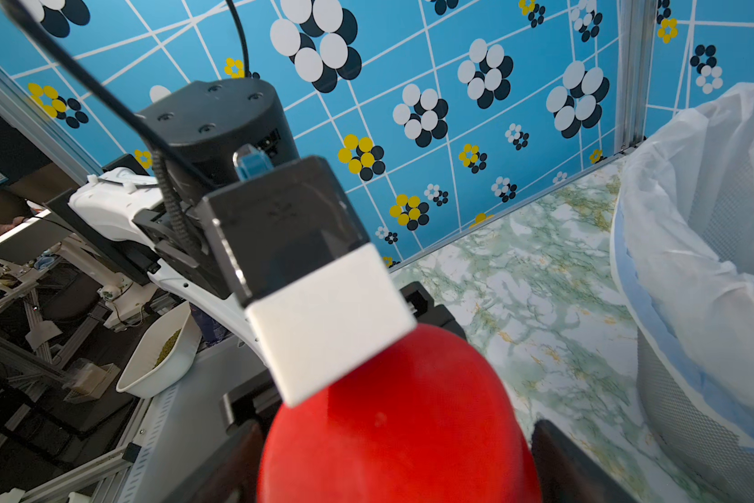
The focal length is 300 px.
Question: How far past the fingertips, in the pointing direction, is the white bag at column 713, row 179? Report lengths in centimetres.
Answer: Approximately 20.5 cm.

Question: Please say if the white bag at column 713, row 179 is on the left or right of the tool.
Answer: Right.

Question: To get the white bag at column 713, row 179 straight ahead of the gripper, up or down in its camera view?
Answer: Up.

